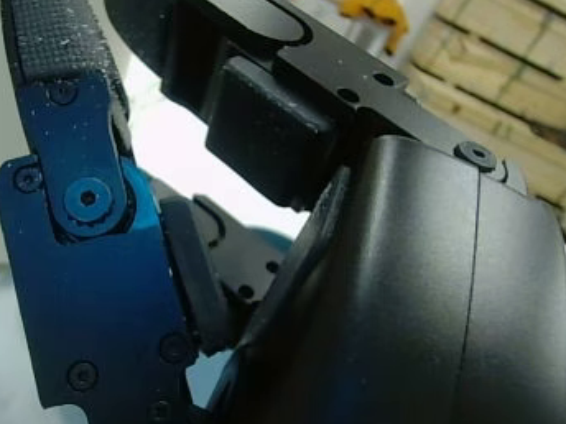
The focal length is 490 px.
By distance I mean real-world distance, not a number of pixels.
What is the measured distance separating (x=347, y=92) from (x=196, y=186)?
0.255m

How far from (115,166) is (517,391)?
2.25 inches

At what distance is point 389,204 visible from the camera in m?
0.068

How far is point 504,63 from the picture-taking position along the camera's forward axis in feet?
9.967

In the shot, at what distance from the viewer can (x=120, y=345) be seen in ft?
0.221

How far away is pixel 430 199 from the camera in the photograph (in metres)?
0.070

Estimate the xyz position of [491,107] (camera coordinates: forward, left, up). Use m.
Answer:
(3.064, -1.180, 0.590)

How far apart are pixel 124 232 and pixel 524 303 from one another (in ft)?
0.173

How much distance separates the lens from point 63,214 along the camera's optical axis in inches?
2.63

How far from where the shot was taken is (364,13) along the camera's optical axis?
3623 millimetres

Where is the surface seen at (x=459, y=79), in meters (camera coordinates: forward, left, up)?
(3.068, -1.005, 0.755)

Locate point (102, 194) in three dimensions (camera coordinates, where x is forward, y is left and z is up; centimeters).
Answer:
(6.8, 2.6, 0.3)

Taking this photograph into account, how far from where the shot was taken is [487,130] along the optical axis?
3.051m

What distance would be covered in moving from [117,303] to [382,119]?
0.175ft

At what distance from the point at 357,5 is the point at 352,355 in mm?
3852

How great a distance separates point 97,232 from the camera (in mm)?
68

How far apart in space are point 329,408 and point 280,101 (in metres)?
0.053

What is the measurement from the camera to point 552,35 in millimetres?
3000
